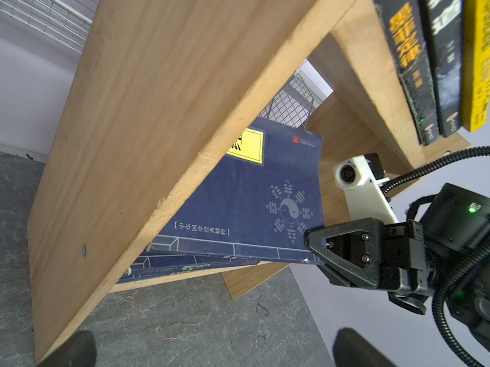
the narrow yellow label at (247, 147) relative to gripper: 4 cm right, then 3 cm up, then 17 cm forward
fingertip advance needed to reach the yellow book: 7 cm
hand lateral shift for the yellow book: 13 cm right
